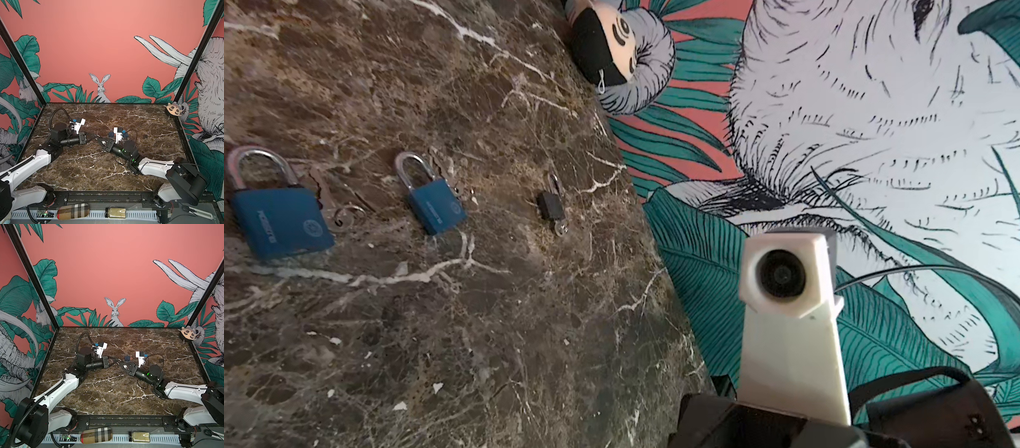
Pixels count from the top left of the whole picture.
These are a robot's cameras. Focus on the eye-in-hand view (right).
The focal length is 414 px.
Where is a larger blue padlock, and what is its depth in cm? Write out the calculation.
Pixel: (277, 216)
Opposite edges: (249, 146), (296, 255)
Size in pixels = sqrt((296 - 249)**2 + (255 - 146)**2) = 119 px
Actual size ~ 6.5 cm
Depth = focal length * actual size / size in pixels = 414 * 6.5 / 119 = 22.6 cm
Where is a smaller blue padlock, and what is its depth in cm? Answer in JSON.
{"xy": [432, 203], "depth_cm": 32.6}
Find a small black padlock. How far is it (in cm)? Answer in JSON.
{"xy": [550, 210], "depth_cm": 46.8}
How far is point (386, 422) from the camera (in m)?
0.26
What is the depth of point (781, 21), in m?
0.65
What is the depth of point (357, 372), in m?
0.26
